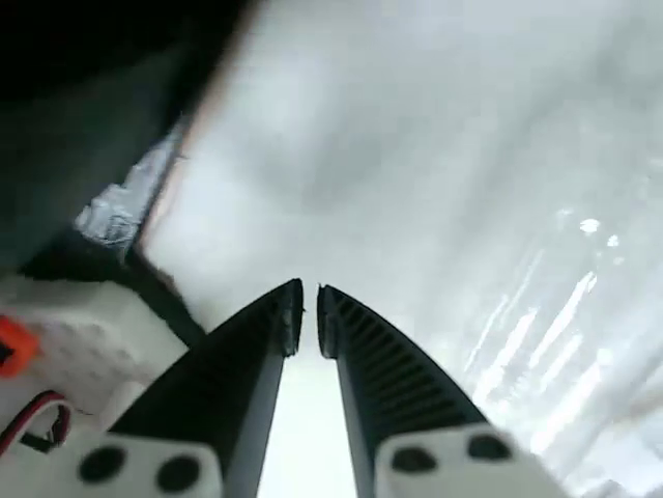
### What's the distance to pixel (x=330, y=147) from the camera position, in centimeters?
approx. 14 cm

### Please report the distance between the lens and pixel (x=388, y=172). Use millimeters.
approx. 140 mm

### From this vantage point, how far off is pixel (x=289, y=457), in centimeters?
approx. 21 cm

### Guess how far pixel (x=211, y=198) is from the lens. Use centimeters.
approx. 15 cm

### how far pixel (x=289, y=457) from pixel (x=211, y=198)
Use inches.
approx. 5 in

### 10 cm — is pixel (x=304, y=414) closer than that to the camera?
no

